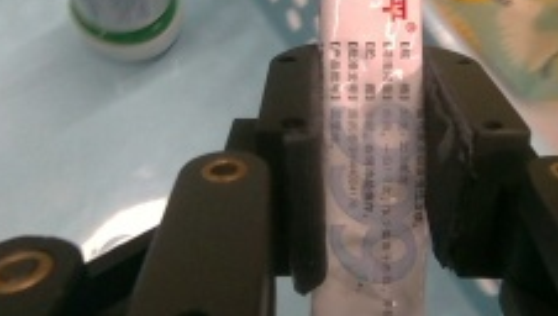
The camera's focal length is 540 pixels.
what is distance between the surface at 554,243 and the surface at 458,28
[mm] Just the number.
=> 171
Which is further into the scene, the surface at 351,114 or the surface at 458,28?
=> surface at 458,28
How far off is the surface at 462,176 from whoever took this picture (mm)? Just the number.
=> 81
